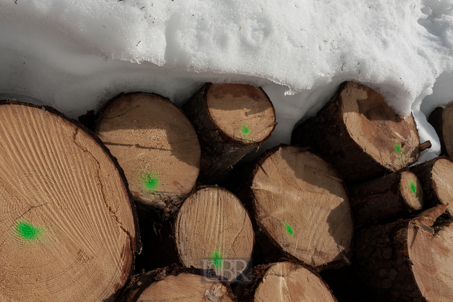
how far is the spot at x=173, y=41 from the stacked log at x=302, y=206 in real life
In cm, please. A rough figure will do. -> My estimate is 41 cm.
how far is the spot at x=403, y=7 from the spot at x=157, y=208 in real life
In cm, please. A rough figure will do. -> My estimate is 79 cm.
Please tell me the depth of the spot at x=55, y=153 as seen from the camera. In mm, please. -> Approximately 461 mm.
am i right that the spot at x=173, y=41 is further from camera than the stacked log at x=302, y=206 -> no
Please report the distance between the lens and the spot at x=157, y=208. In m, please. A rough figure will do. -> Roughly 0.60 m from the viewpoint.
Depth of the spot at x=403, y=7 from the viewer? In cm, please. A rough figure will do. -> 89 cm or so.
